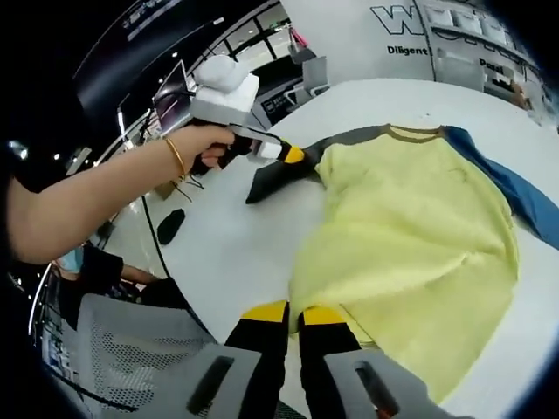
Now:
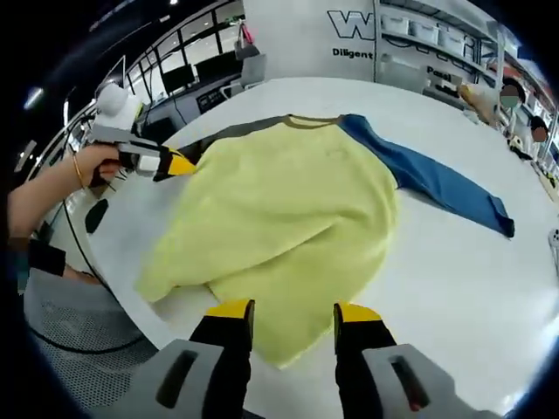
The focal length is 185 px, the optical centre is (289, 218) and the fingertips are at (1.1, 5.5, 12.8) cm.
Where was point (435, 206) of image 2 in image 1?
[534, 235]
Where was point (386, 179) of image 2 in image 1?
[503, 206]
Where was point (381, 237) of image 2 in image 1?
[508, 272]
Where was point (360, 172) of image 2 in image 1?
[483, 197]
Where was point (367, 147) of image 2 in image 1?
[478, 166]
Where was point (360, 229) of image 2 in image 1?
[494, 263]
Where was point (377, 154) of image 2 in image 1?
[489, 176]
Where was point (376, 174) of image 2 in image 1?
[496, 200]
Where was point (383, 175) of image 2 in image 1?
[500, 201]
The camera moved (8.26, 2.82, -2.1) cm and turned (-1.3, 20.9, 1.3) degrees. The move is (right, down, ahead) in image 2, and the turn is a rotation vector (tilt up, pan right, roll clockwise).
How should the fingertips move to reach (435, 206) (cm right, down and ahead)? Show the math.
In image 1: (534, 235)
Lens distortion: too large to triangulate
Depth by eye ≈ 18.7 cm
Right of the camera ≈ 19.1 cm
Down from the camera ≈ -1.6 cm
Offset = (right, down, depth) - fingertips = (19.1, -1.6, 18.7) - (1.1, 5.5, 12.8) = (18.0, -7.1, 5.9) cm
Between the fingers? no
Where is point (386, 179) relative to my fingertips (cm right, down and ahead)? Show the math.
In image 1: (503, 206)
Lens distortion: large, but it has little effect on this depth
With the camera's turn undone = (503, 206) rotated by (1.3, -20.9, -1.3) degrees = (388, 202)
Shift in y = 202 - 179 = 23 px
Pixels from centre = 202 - 218 = -16 px
Depth = (focal length × move down - pixels from centre × move ahead) / shift = (185 × 2.82 - (-16) × (-2.1)) / 23 = (521.7 - 33.6) / 23 = 488.1 / 23 = 21.2 cm
Right of the camera ≈ 12.5 cm
Down from the camera ≈ -5.1 cm
Offset = (right, down, depth) - fingertips = (12.5, -5.1, 21.2) - (1.1, 5.5, 12.8) = (11.4, -10.6, 8.4) cm
Between the fingers? no
